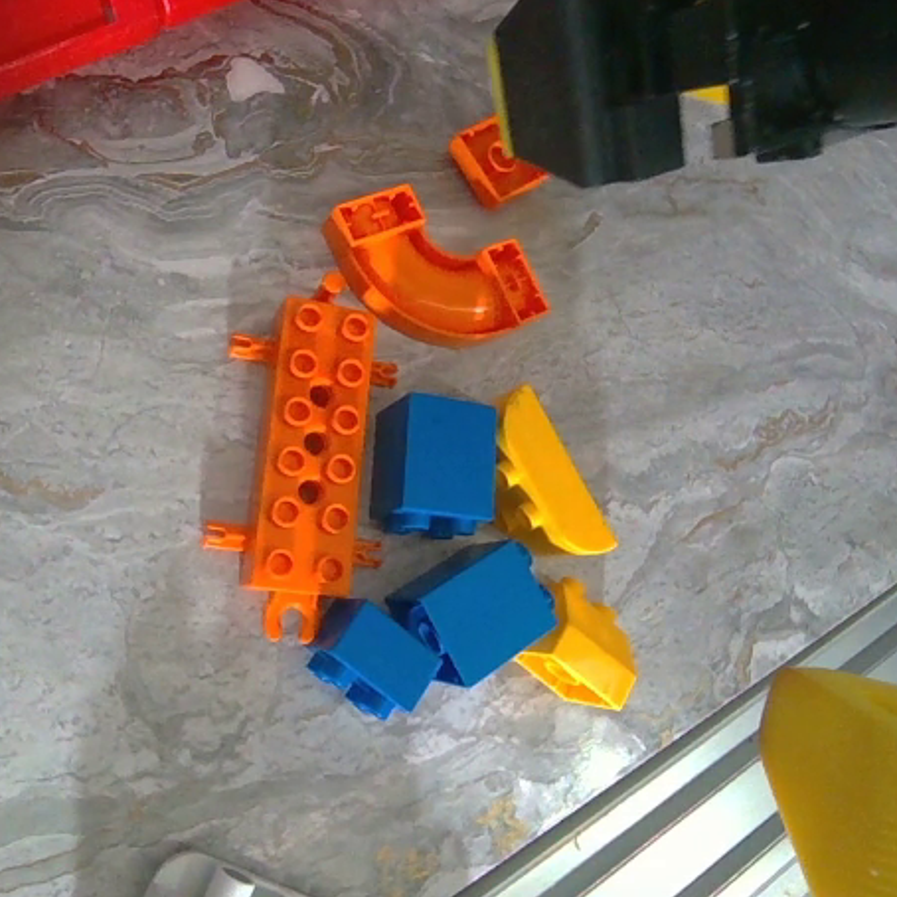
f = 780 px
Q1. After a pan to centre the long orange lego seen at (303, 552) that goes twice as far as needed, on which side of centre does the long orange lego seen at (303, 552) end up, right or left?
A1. right

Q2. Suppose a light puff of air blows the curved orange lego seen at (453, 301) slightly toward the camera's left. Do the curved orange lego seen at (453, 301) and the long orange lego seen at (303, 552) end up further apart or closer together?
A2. closer together

